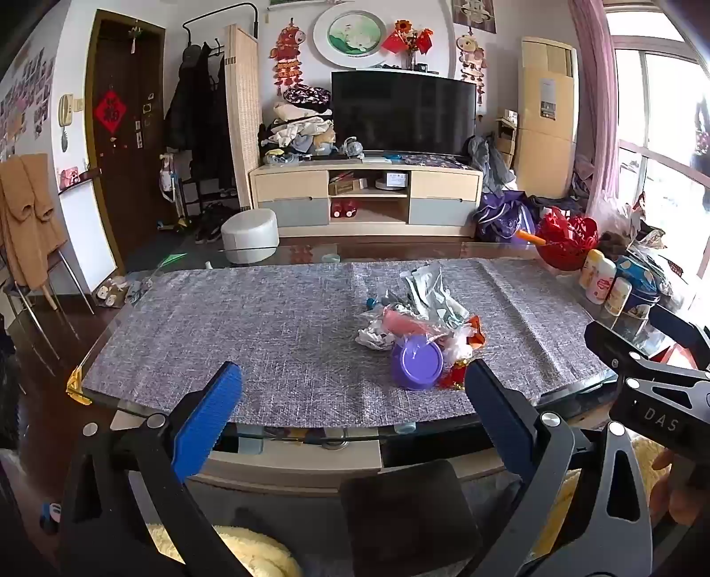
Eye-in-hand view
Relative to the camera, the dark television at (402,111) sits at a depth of 1.69 m.
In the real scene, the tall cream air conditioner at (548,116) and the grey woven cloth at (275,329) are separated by 2.23 m, point to point.
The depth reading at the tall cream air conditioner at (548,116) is 1.34 m.
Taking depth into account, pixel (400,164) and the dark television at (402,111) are 0.52 m apart.
